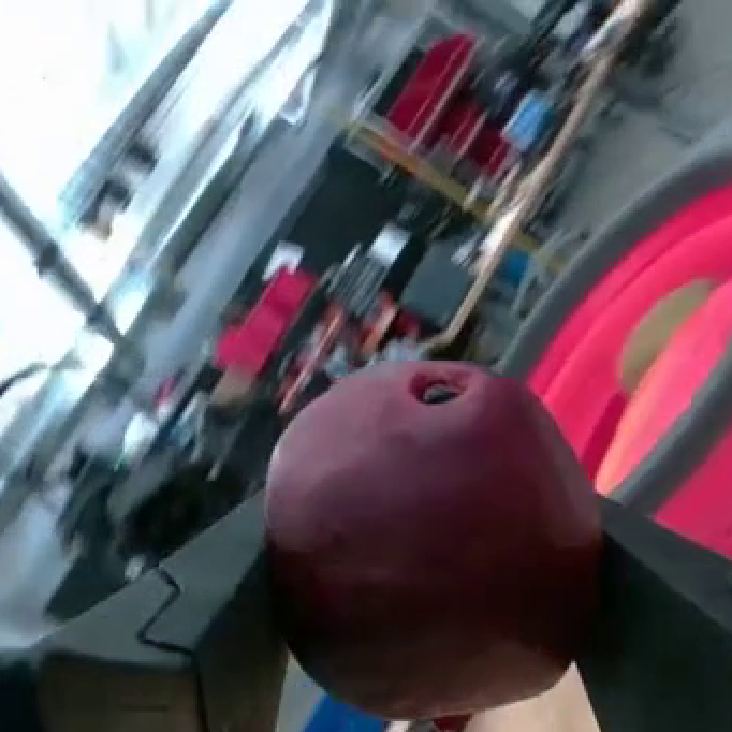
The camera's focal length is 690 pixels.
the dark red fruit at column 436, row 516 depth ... 7.6 cm.
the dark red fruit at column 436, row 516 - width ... 3.9 cm.
